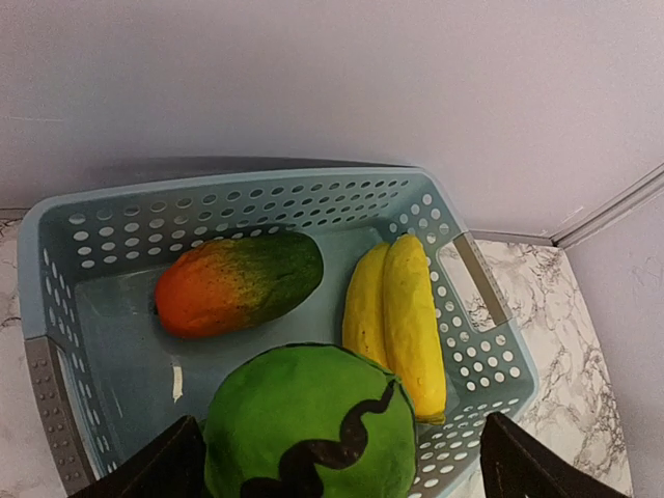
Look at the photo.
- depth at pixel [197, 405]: 19.3 centimetres
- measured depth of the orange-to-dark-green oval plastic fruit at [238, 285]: 19.1 centimetres
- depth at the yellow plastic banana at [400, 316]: 22.6 centimetres
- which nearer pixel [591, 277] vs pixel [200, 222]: Pixel [200, 222]
